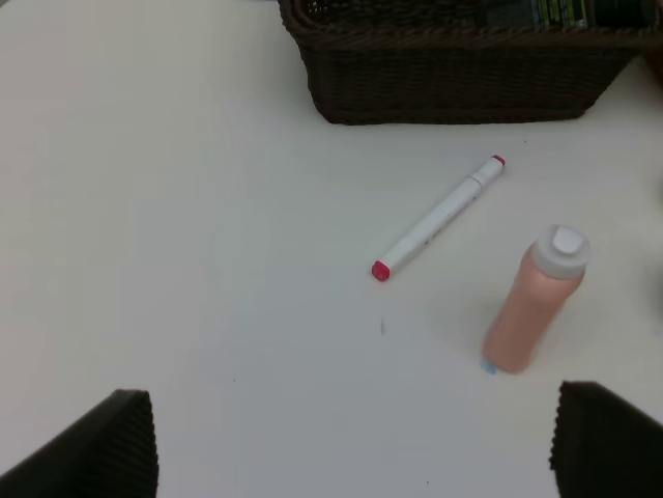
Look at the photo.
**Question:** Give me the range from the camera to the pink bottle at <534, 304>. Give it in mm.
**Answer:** ~355 mm

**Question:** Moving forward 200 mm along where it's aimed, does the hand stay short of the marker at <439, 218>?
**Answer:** Yes

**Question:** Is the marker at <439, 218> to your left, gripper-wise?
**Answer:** No

